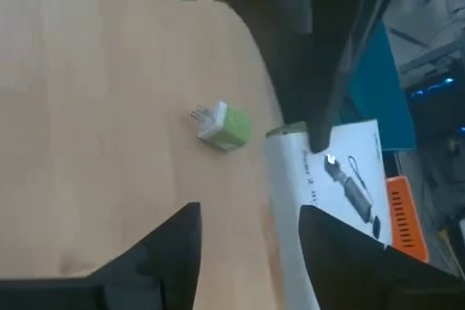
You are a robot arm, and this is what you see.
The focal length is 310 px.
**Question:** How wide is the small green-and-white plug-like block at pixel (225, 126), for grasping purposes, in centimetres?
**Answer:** 4.9 cm

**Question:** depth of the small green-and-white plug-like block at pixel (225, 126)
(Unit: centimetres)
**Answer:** 27.9 cm

